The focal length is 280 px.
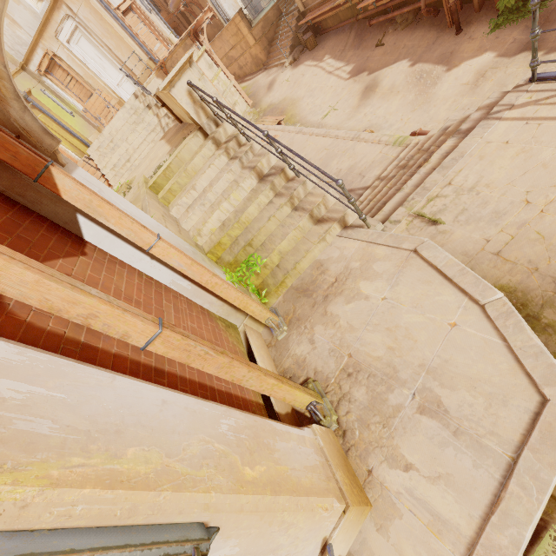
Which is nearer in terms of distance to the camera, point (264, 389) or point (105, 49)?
point (264, 389)

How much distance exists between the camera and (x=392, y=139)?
295 inches

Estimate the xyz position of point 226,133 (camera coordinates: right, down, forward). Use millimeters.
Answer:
(-1146, -3207, 6164)

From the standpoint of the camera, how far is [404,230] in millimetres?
4039

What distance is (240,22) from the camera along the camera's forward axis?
715 inches

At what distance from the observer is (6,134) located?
7.37 feet

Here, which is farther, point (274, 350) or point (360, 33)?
point (360, 33)

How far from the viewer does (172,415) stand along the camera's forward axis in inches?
63.4

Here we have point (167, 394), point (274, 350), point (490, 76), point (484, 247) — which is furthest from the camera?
point (490, 76)

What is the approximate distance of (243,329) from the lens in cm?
436

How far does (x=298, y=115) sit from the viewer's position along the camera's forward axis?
14.4 m

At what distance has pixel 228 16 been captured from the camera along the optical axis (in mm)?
19031

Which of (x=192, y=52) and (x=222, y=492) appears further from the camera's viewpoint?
(x=192, y=52)

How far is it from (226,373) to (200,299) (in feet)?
5.60

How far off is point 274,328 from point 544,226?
11.3 feet

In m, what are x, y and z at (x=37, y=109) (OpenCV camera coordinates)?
(-11.10, -7.77, 12.85)

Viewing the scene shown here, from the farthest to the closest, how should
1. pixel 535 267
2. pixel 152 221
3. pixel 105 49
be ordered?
pixel 105 49
pixel 152 221
pixel 535 267

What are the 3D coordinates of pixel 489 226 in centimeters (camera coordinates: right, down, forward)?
(251, -61, 330)

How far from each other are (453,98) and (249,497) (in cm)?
1207

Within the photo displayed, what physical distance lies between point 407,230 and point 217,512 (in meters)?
3.86

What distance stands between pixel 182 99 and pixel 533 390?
7.13 metres

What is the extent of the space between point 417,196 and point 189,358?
3.92m

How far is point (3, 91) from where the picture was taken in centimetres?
243
